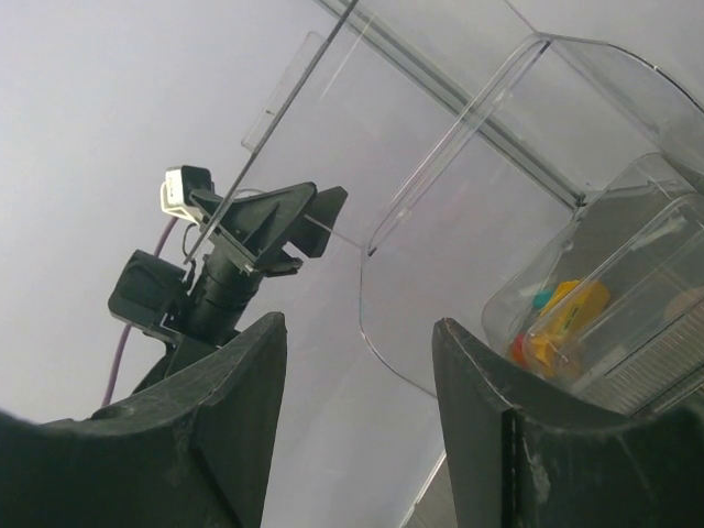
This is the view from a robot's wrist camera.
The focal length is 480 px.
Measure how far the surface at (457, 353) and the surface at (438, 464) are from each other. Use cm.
70.8 centimetres
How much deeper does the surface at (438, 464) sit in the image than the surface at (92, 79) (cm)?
10.8 centimetres
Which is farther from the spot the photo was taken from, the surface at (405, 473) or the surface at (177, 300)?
the surface at (405, 473)
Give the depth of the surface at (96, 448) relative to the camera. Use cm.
4.5 centimetres
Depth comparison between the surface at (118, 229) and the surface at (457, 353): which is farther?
the surface at (118, 229)
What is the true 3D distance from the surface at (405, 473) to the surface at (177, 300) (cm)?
50.6 centimetres
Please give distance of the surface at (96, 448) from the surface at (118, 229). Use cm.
67.2 centimetres
